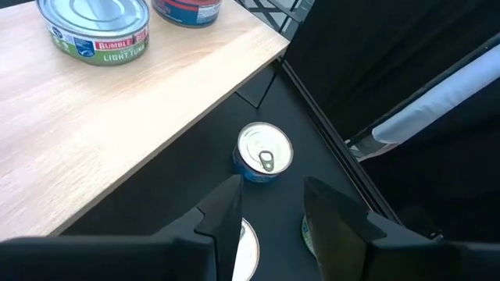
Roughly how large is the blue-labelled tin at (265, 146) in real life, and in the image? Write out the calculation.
Real size ~ 9.1 cm
Endpoints: (249, 180), (275, 127)
Size in pixels = sqrt((275 - 249)**2 + (180 - 127)**2) = 59 px
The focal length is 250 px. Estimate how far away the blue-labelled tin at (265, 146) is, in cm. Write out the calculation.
Depth = focal length * real size / size in pixels = 250 * 9.1 / 59 = 38.6 cm
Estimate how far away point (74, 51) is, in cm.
21.3
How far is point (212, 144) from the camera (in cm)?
39.4
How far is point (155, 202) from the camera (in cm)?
32.3
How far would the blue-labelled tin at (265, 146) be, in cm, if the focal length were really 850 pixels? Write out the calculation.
Depth = focal length * real size / size in pixels = 850 * 9.1 / 59 = 131.1 cm
